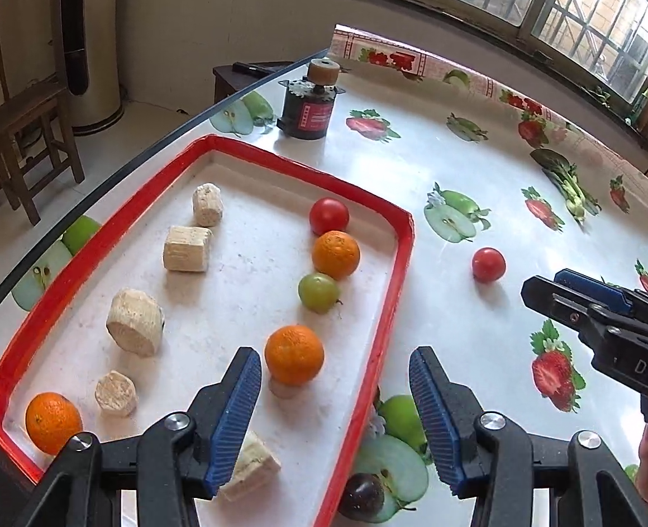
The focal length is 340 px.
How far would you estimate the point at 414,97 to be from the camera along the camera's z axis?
551 millimetres

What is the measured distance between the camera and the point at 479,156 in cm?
46.3

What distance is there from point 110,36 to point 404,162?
1812 millimetres

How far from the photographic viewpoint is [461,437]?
0.071m

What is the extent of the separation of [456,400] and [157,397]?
16.9cm

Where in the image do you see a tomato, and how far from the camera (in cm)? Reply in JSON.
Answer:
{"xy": [330, 214], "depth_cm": 27.1}

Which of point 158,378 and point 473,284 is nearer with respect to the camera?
point 158,378

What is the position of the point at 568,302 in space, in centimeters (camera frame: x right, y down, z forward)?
(12.4, 2.0, 14.2)

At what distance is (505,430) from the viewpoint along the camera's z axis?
0.070m

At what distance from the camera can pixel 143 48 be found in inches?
57.30

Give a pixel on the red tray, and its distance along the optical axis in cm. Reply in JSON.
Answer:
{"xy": [395, 283], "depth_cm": 24.7}

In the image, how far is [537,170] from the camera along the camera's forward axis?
498 millimetres

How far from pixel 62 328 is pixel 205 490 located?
193mm

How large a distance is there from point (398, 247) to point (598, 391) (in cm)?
25.5

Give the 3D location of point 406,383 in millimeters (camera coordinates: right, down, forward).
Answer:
(57, 82, 222)

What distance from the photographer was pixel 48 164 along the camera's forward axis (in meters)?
1.254

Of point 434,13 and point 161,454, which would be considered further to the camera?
point 434,13

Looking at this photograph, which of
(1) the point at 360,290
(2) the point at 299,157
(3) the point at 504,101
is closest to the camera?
(1) the point at 360,290

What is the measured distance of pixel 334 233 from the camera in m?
0.250
